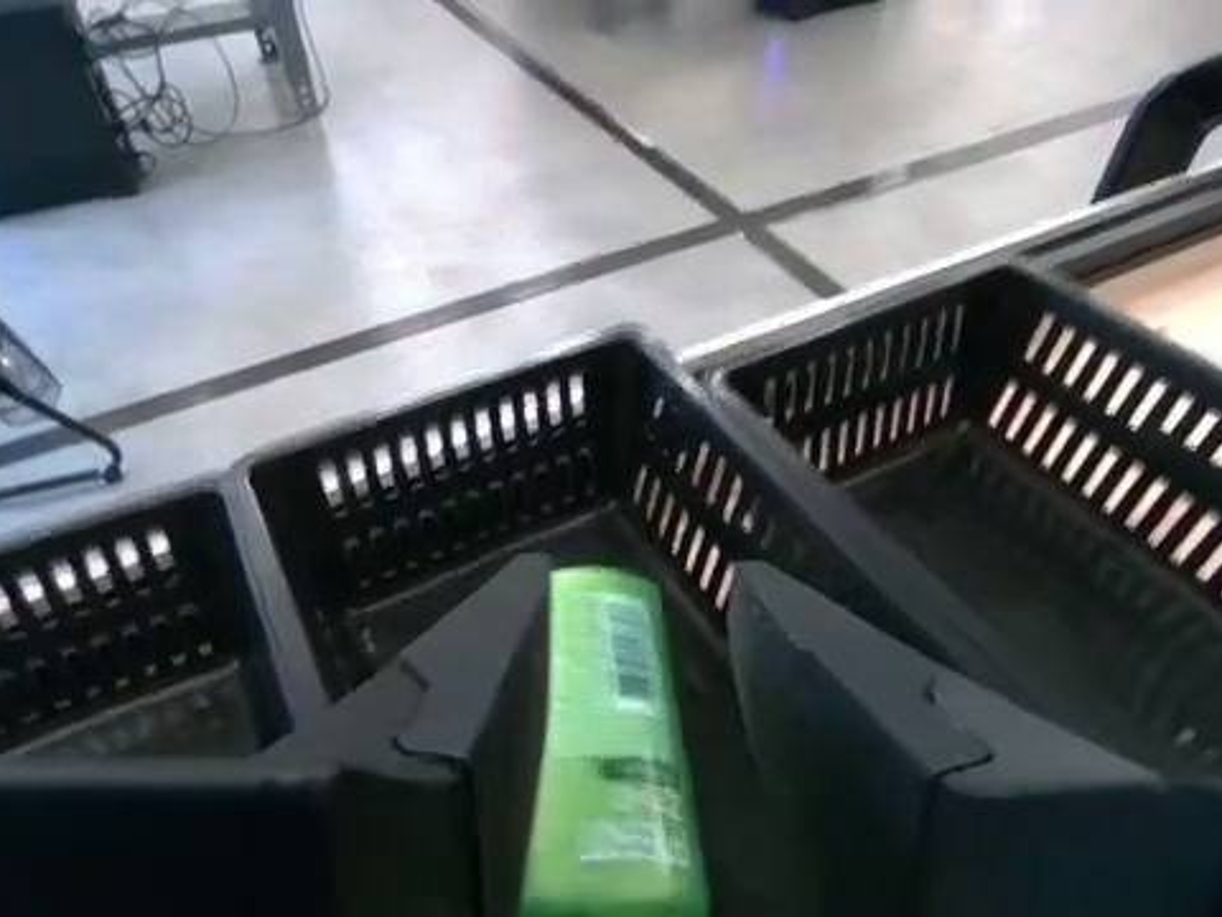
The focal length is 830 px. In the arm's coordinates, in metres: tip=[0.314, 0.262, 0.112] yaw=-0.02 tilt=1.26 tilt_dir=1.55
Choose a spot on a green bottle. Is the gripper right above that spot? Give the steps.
Green bottle: pixel (609, 739)
Spot straight below the gripper: (615, 870)
Error right in the image ≈ 0.000 m
Error up in the image ≈ 0.024 m
Image right, in the arm's axes = (cos(yaw), sin(yaw)) = (cos(-0.02), sin(-0.02)) = (1.000, -0.020)
Image up, in the arm's axes = (-sin(yaw), cos(yaw)) = (0.020, 1.000)
Move = error right * image right + error up * image up = 0.000 * (1.000, -0.020) + 0.024 * (0.020, 1.000) = (0.000, 0.024) m
New position = tip + move = (0.314, 0.262) + (0.000, 0.024) = (0.314, 0.286) m
Distance to move = sqrt(0.000^2 + 0.024^2) = 0.024 m
Lined up (within 0.02 m)? 0.024 >= 0.02, so no
